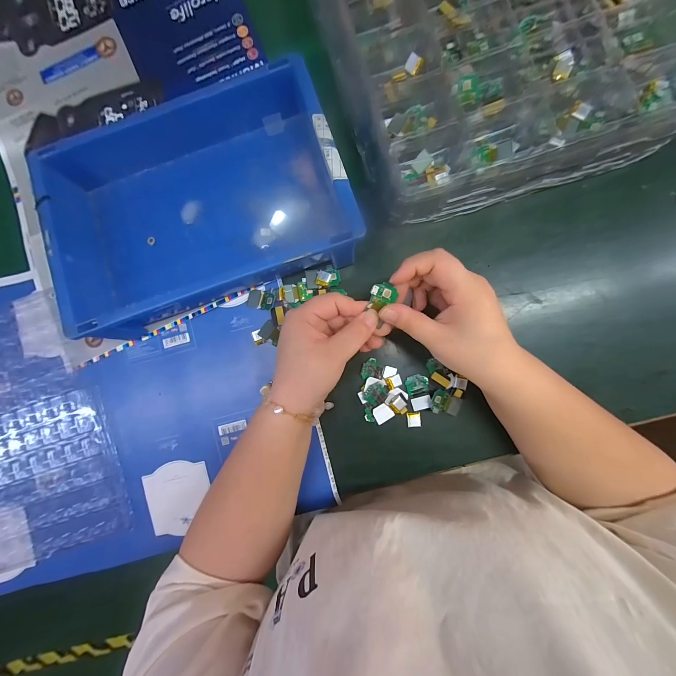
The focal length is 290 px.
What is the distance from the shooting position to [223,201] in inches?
13.02

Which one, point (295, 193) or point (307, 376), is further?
point (295, 193)

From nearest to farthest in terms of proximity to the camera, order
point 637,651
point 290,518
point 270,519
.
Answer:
point 637,651, point 270,519, point 290,518

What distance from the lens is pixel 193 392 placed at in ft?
1.100

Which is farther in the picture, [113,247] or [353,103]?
[113,247]

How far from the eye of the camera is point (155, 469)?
13.14 inches

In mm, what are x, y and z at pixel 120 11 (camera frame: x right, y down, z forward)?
(-291, -437, 382)

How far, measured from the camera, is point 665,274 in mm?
317

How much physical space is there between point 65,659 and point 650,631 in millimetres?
1963

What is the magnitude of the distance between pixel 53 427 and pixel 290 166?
1.357ft

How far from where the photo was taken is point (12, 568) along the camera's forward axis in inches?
13.27

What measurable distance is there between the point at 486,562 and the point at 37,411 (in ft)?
1.566

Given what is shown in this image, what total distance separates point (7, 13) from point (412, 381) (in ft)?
2.395

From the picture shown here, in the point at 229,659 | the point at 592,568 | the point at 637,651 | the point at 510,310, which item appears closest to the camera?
the point at 637,651

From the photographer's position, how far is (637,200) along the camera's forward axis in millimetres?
326

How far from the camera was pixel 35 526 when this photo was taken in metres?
0.333

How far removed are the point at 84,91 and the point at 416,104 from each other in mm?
444

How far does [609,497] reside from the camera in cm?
24.6

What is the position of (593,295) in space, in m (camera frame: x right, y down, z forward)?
(0.286, -0.048, 0.319)

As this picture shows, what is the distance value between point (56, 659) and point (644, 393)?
208.0cm

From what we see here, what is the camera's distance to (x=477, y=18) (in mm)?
294

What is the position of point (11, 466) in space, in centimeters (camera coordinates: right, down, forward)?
(-38.3, 15.1, 33.4)

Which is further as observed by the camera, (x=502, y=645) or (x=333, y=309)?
(x=333, y=309)
